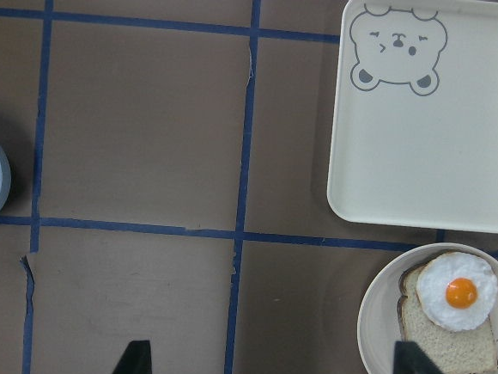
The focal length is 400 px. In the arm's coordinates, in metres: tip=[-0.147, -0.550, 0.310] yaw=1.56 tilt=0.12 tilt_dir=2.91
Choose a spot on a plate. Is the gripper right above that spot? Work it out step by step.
Plate: pixel (378, 331)
Where the gripper would land: (244, 258)
Error right in the picture ≈ 0.158 m
Error up in the picture ≈ -0.089 m
Picture right, in the arm's axes = (cos(yaw), sin(yaw)) = (cos(1.56), sin(1.56)) = (0.011, 1.000)
Picture up, in the arm's axes = (-sin(yaw), cos(yaw)) = (-1.000, 0.011)
Move = error right * picture right + error up * picture up = 0.158 * (0.011, 1.000) + (-0.089) * (-1.000, 0.011) = (0.091, 0.157) m
New position = tip + move = (-0.147, -0.550) + (0.091, 0.157) = (-0.056, -0.393) m
Distance to move = sqrt(0.091^2 + 0.157^2) = 0.181 m
Lined up (within 0.02 m)? 0.181 >= 0.02, so no
